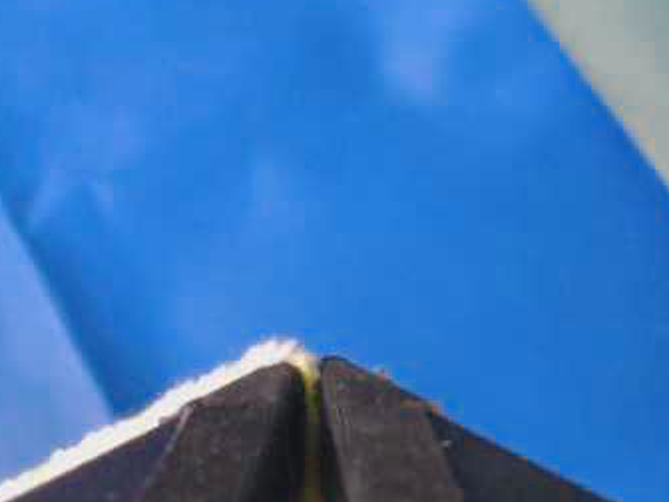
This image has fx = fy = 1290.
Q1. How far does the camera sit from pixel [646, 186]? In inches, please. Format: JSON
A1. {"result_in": 12.9}

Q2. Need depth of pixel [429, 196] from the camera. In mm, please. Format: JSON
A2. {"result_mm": 326}

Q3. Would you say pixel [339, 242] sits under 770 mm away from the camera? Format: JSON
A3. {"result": true}

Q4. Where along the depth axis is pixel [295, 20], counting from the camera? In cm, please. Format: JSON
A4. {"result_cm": 34.7}

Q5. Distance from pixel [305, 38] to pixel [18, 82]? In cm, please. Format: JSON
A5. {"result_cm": 7.5}

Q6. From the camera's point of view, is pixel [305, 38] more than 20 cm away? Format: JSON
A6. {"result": true}

